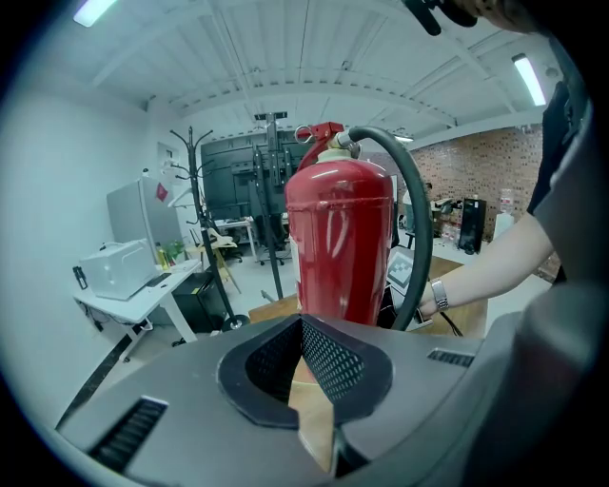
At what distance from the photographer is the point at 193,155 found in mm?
791

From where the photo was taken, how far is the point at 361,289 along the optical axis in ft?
0.468

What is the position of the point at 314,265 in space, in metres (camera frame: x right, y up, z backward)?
(0.015, -0.030, -0.148)

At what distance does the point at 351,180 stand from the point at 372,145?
4849mm

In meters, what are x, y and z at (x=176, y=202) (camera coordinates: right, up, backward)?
(-0.782, 0.225, -0.734)

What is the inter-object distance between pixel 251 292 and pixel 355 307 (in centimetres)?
184.9

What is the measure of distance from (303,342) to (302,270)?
3.15 inches

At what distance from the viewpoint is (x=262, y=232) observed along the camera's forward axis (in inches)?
92.01

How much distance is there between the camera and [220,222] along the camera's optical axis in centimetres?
297.0

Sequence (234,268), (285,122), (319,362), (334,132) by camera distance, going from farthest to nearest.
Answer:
(285,122) → (234,268) → (334,132) → (319,362)

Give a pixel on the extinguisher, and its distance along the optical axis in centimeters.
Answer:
(342, 238), 12.7 centimeters

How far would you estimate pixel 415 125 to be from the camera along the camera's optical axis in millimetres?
2452

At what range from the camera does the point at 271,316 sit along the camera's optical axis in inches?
17.55

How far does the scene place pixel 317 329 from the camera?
8.5cm

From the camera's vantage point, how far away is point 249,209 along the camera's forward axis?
1127mm

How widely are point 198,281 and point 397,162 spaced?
1.566 metres

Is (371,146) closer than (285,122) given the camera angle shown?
No

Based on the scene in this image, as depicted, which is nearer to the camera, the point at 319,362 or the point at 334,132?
the point at 319,362
